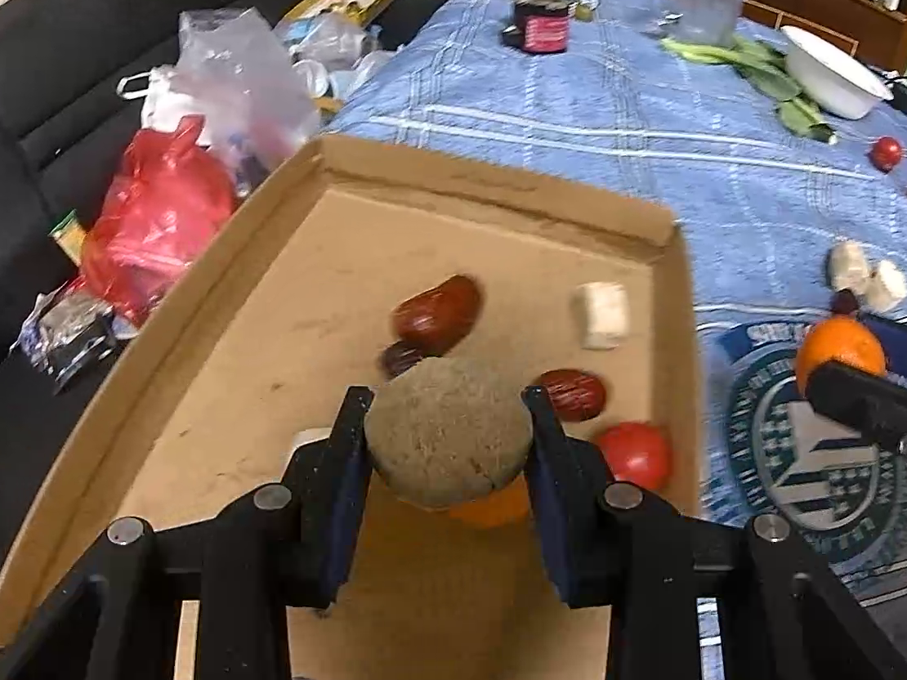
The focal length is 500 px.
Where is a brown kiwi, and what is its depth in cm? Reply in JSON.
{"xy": [450, 431], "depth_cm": 9.5}
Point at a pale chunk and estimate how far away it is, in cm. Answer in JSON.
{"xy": [603, 317], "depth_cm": 20.6}
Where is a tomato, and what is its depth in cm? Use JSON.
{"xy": [636, 454], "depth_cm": 16.1}
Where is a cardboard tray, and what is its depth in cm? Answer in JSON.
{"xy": [499, 189], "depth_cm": 26.1}
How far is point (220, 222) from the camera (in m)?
0.600
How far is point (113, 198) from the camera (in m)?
0.507
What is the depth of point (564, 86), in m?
0.354
